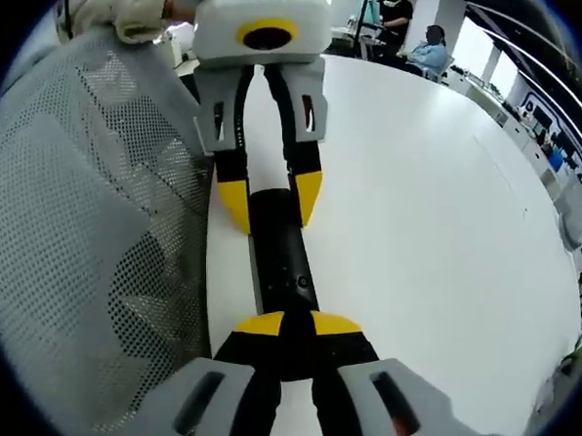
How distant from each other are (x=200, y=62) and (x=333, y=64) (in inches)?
21.32

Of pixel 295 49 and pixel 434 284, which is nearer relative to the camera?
pixel 295 49

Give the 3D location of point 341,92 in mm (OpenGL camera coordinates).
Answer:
(96, 247, -340)

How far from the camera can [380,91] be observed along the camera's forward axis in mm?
373

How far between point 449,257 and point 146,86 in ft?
1.18

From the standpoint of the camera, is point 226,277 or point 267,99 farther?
point 267,99

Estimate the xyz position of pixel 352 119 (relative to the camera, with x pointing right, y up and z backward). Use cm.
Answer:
(9.2, 15.1, -28.0)

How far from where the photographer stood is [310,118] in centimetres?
13.4

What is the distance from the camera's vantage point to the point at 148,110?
15.0 centimetres

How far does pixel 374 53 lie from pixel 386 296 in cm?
246.1

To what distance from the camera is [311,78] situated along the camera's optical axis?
117mm

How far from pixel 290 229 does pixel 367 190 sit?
0.321 feet

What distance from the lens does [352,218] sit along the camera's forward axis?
0.598 ft

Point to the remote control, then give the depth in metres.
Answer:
[282,258], 0.145 metres

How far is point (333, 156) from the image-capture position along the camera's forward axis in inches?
8.95

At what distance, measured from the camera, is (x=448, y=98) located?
48.9cm

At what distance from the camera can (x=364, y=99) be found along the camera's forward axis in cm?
32.9

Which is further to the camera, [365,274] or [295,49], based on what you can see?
[365,274]
